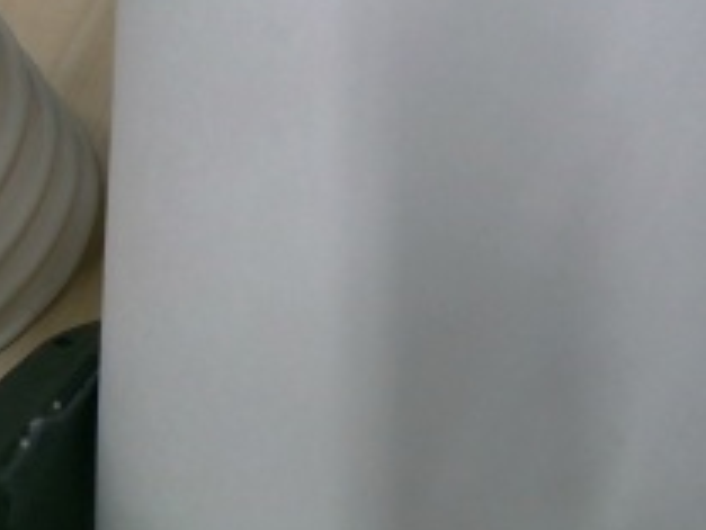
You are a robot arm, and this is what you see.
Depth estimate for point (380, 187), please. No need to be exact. Roughly 2in
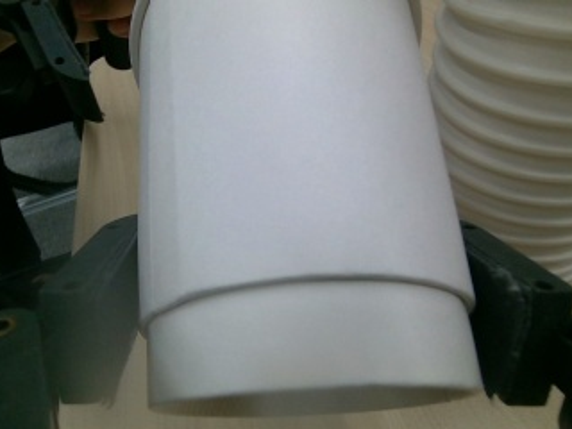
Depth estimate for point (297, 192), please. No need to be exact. Roughly 2in
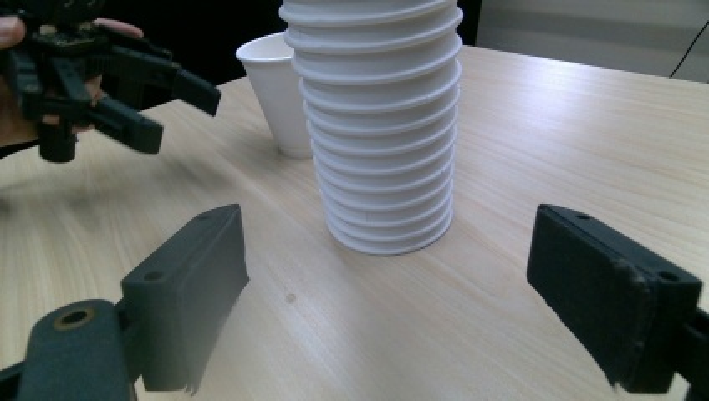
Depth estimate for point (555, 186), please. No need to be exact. Roughly 10in
